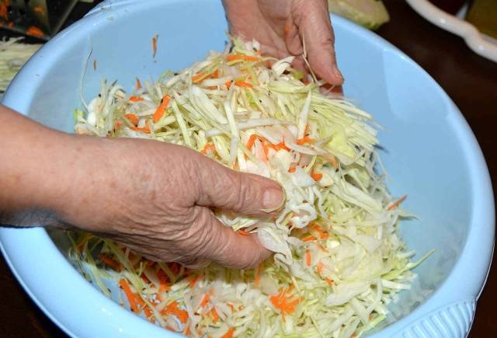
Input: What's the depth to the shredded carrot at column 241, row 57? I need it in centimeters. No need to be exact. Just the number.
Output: 75
